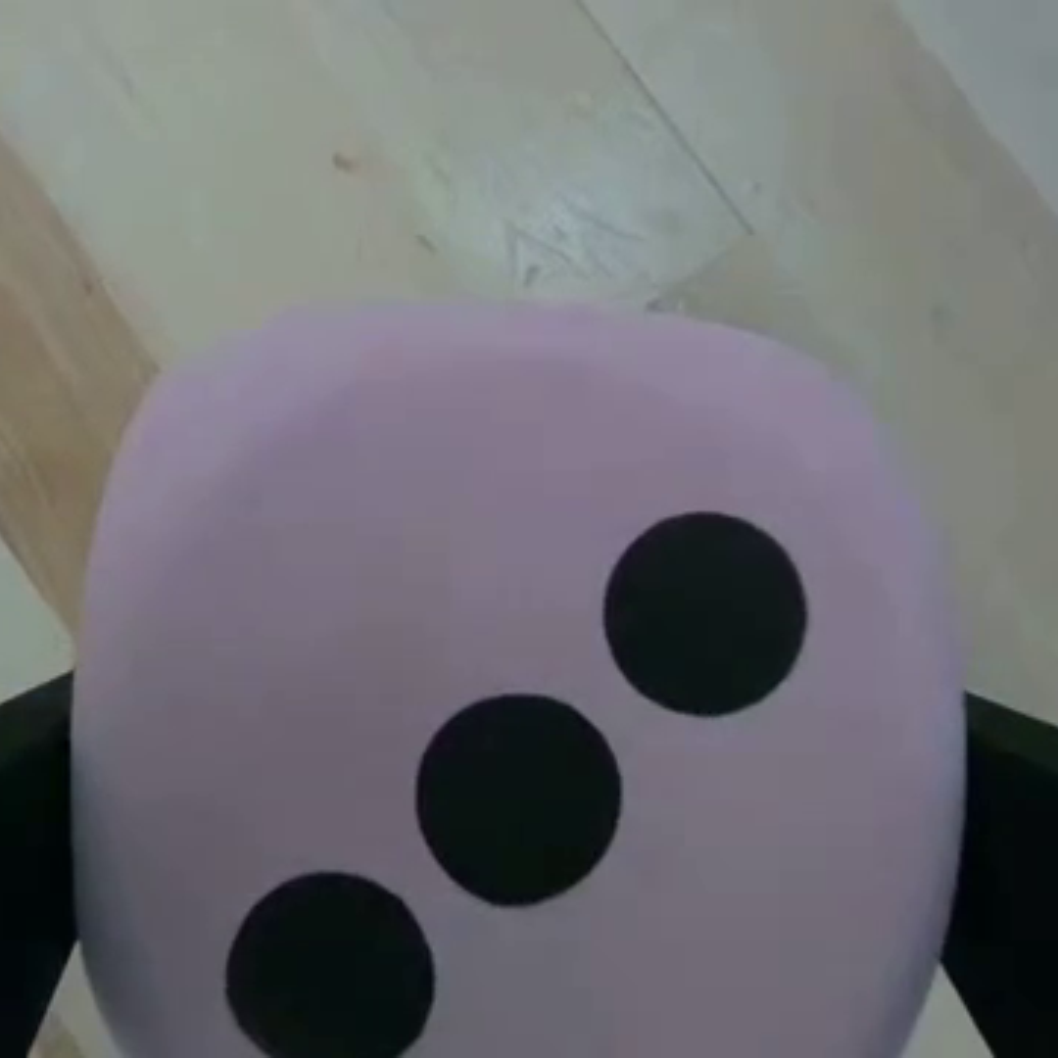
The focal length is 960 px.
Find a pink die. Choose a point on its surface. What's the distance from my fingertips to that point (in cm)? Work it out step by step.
Where the fingertips would meet: pixel (496, 696), depth ≈ 10.9 cm
Pink die: pixel (524, 721), depth ≈ 7.6 cm
Ahead = object depth - fingertip depth = 7.6 - 10.9 = -3.3 cm
Right of the fingertips ≈ -0.1 cm
Down from the fingertips ≈ -0.4 cm
Total distance = √(ahead² + right² + down²) = √((-3.3)² + (-0.1)² + (-0.4)²) = 3.3 cm
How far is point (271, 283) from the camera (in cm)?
16.1
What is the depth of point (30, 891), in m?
0.083
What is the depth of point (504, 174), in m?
0.161
